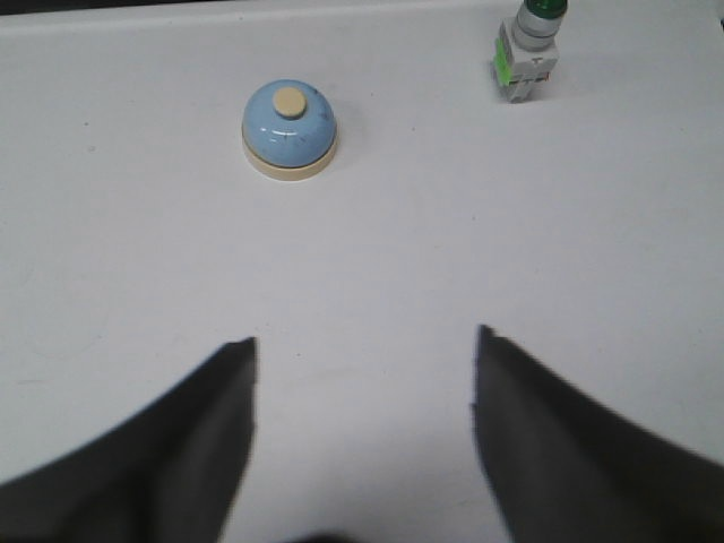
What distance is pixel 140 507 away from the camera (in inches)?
2.79

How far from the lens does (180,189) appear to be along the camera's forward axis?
35.7cm

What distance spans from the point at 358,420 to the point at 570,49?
319mm

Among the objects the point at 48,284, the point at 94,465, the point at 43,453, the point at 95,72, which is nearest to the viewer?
the point at 94,465

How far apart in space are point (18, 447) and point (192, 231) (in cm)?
14.7

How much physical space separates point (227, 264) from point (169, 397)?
0.840 feet

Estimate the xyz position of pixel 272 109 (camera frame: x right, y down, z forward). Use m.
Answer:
(-0.056, -0.084, 0.342)

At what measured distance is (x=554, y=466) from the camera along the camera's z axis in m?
0.084

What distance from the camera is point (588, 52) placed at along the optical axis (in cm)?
42.8

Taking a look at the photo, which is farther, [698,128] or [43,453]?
[698,128]

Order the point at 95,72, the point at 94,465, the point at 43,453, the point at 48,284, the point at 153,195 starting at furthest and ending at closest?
the point at 95,72
the point at 153,195
the point at 48,284
the point at 43,453
the point at 94,465

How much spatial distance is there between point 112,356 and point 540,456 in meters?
0.283

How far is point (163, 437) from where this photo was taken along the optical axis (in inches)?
3.12

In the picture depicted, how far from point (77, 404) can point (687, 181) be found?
411mm

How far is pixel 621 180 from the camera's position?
386mm

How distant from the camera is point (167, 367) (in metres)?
0.314

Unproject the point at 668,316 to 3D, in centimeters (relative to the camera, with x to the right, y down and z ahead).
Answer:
(19.1, 4.4, 34.9)

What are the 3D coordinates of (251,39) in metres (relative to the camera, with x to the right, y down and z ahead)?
(-0.081, -0.152, 0.408)

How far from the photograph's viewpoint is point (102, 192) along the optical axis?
1.153ft

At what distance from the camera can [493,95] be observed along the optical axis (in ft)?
1.334

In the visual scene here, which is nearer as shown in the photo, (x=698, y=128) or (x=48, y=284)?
(x=48, y=284)

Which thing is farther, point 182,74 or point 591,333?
point 182,74

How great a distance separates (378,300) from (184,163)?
0.155 meters
